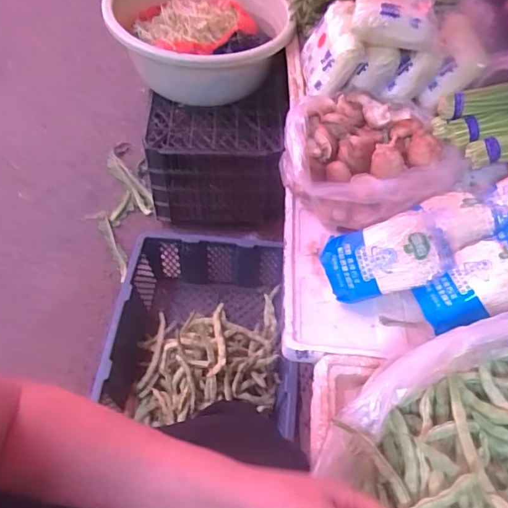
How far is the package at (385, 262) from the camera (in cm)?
68.3
